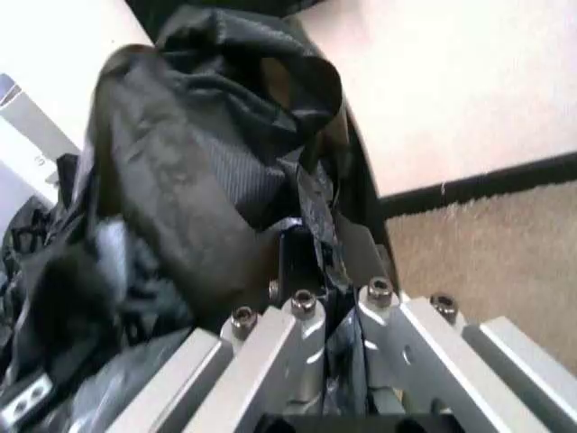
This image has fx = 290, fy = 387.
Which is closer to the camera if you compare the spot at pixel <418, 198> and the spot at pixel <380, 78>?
Pretty sure it's the spot at pixel <380, 78>.
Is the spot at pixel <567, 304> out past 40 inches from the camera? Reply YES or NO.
NO
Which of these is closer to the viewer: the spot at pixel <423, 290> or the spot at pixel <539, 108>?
The spot at pixel <539, 108>.
